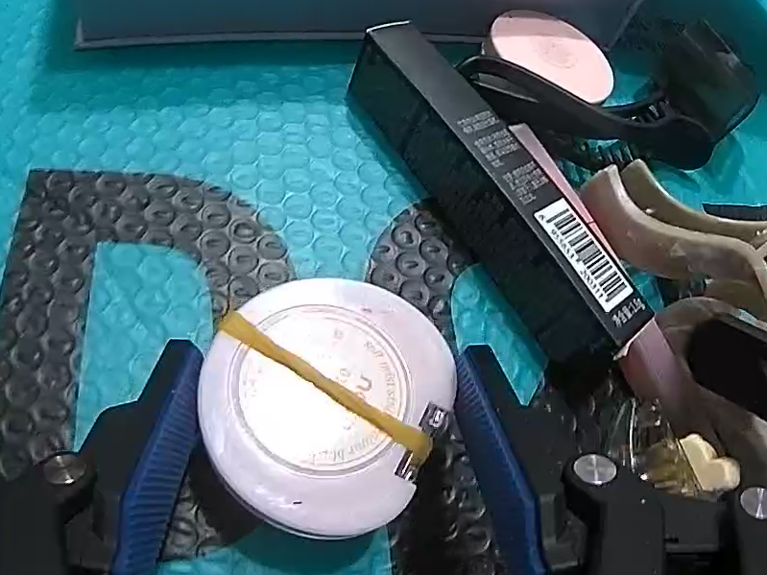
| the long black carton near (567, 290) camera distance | 13.8 centimeters. |
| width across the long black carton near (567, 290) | 3.1 centimeters. |
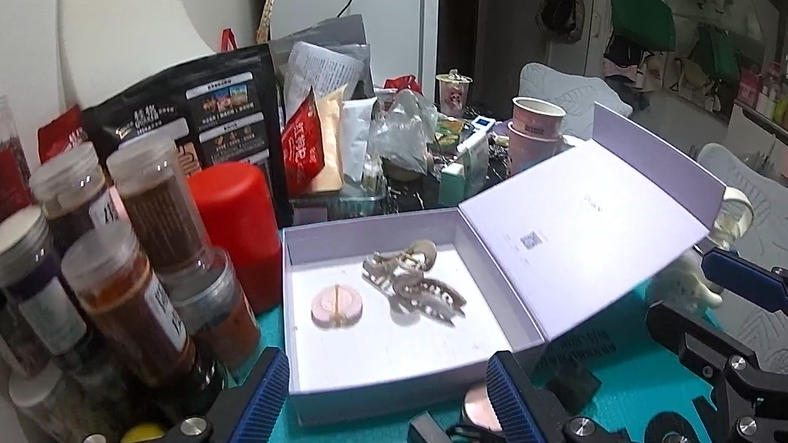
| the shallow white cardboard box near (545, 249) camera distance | 35.0 centimeters. |
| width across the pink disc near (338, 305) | 5.6 centimeters. |
